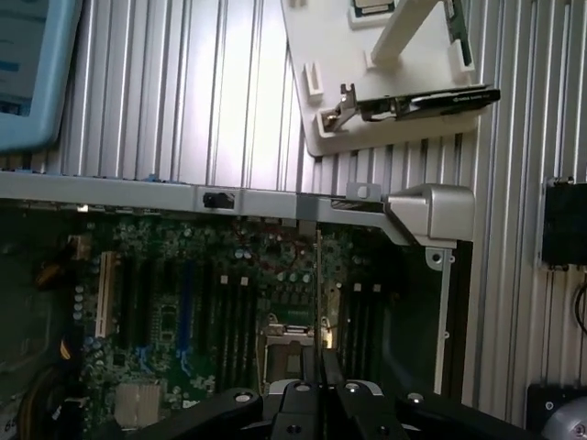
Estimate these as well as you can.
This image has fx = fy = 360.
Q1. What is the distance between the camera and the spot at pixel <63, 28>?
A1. 36.0 cm

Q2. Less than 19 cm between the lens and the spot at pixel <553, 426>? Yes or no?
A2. No

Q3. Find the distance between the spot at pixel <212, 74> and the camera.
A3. 40.0 cm

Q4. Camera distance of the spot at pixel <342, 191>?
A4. 40.6 cm

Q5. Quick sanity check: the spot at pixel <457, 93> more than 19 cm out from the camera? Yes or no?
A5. Yes

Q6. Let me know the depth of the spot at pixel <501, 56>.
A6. 41.9 cm

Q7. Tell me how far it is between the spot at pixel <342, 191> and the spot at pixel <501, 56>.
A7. 24.8 cm

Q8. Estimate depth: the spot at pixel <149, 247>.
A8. 37.8 cm

